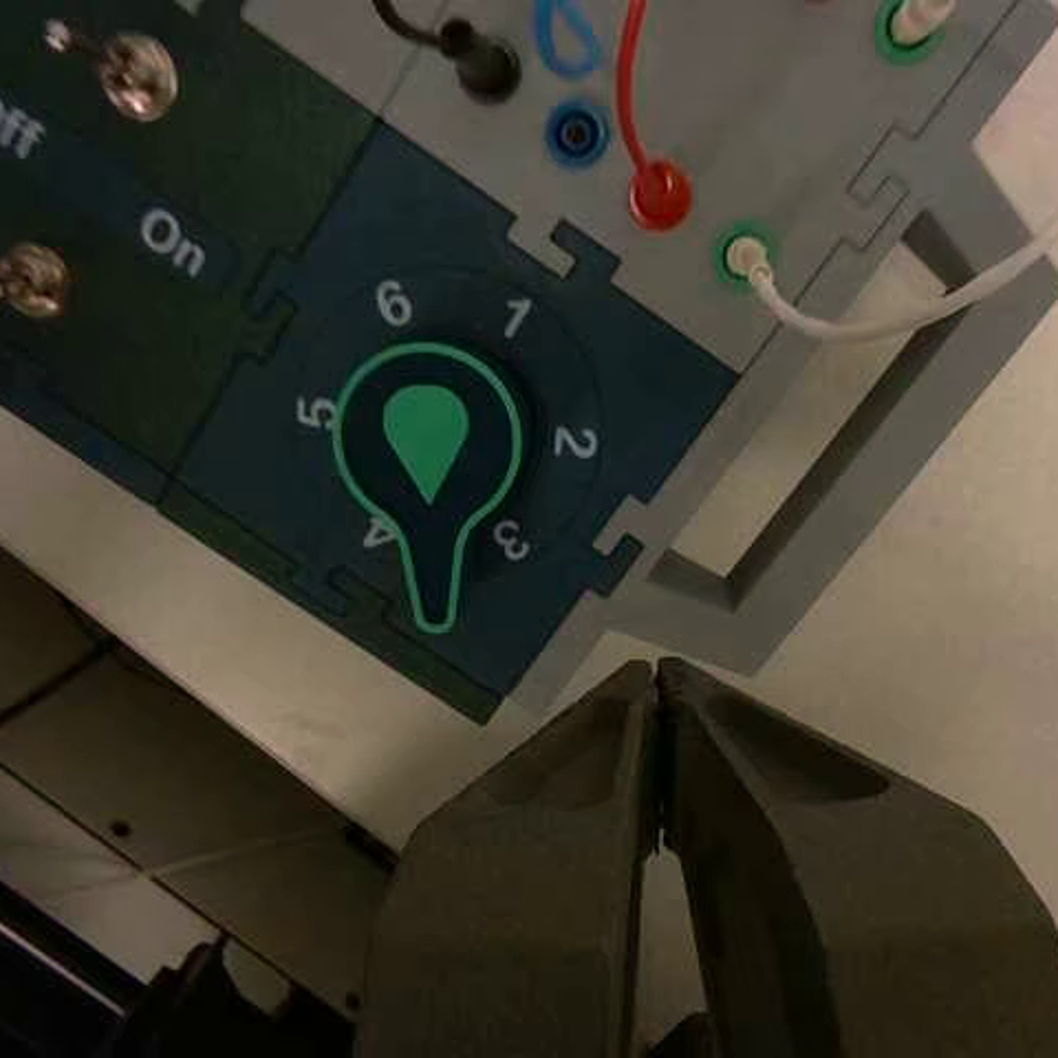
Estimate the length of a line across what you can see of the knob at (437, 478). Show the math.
Actual size: about 3.8 cm
Endpoints: (371, 513), (524, 434)
Size in the image = sqrt((524 - 371)^2 + (513 - 434)^2) = 172 px
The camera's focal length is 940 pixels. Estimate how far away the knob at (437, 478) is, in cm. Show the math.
Depth = focal length * actual size / size in the image = 940 * 3.8 / 172 = 20.8 cm
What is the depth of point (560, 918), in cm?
7.1
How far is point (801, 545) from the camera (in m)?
0.22
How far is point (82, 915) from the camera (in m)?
0.44
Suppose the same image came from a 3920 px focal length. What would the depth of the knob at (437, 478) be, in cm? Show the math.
Depth = focal length * actual size / size in the image = 3920 * 3.8 / 172 = 86.6 cm
